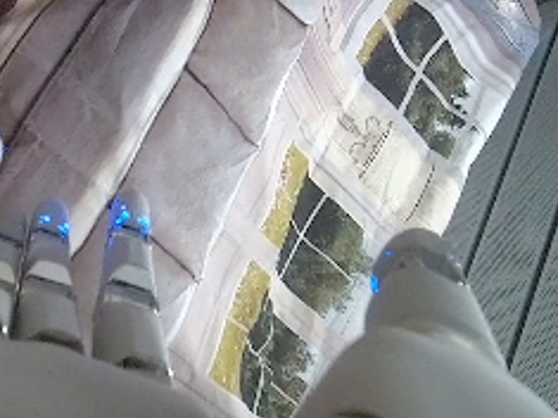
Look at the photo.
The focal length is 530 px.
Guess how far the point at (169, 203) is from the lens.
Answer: Roughly 597 millimeters
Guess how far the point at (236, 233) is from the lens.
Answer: Roughly 673 millimeters
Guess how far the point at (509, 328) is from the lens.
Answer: Roughly 1673 millimeters
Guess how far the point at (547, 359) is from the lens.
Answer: Roughly 1582 millimeters
